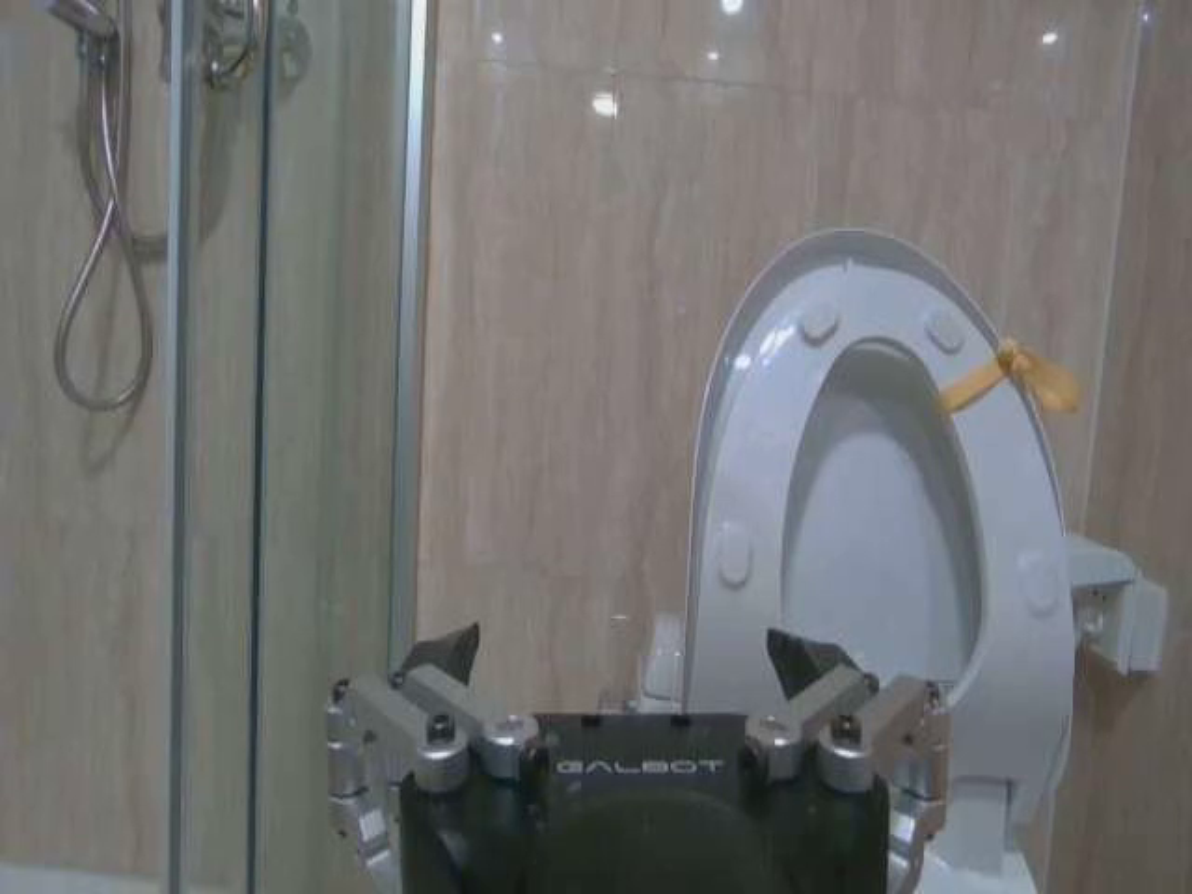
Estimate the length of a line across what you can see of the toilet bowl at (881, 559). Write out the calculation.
Physical size ≈ 37.3 cm
Endpoints: (689, 546), (1066, 573)
Size in the image = √((1066 − 689)² + (573 − 546)²) = 378 px
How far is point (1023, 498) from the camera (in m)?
0.60
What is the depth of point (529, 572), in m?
1.00
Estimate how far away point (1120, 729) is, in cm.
88.9
